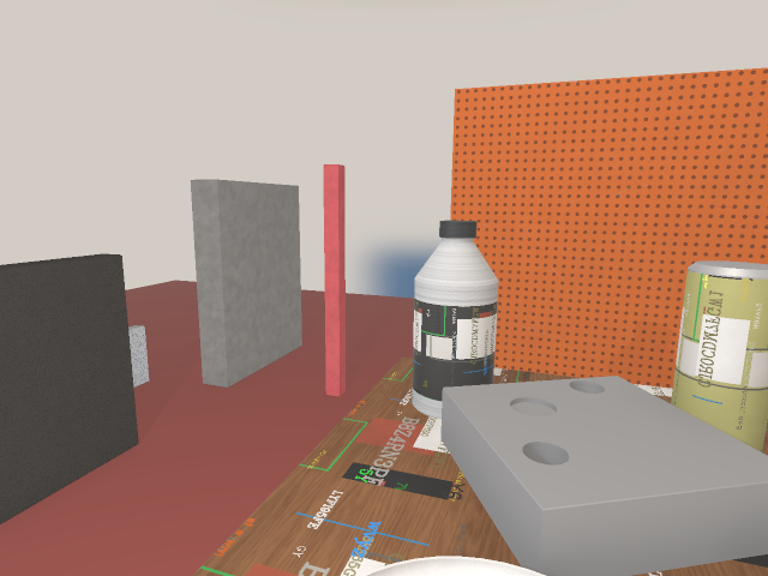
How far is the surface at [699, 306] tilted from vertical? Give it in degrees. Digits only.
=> 0
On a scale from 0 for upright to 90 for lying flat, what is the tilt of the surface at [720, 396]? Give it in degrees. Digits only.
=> 0
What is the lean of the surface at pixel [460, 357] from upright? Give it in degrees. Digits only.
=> 0
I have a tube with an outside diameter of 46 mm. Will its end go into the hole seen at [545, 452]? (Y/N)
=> N.
